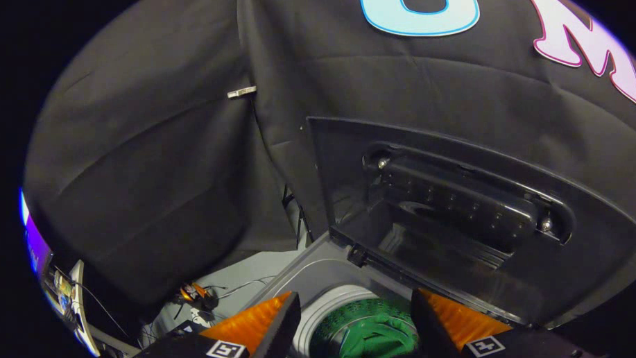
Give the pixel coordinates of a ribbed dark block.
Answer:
[461,202]

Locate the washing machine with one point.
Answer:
[322, 284]

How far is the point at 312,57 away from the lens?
1.933 ft

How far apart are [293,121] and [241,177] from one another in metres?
0.370

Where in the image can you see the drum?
(329, 322)

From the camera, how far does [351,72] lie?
546 mm

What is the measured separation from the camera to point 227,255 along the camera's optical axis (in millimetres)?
1179

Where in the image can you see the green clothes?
(372, 345)

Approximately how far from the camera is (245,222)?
1.086 metres

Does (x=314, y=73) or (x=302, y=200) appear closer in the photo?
(x=314, y=73)

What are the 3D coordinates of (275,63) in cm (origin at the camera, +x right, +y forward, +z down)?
(-16.2, 68.0, -45.6)

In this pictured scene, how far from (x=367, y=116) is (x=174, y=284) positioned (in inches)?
50.23

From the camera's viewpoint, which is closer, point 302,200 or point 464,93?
point 464,93

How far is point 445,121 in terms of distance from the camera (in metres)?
0.452

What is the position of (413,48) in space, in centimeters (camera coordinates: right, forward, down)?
(19.5, 40.3, -34.9)

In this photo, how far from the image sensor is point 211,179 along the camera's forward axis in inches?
34.40

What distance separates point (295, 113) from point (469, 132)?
55.9 cm

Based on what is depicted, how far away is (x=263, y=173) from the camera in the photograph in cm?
99.9

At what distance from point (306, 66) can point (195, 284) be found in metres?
1.334

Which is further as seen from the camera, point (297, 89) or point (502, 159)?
point (297, 89)

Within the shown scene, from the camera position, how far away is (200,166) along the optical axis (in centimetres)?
82.3
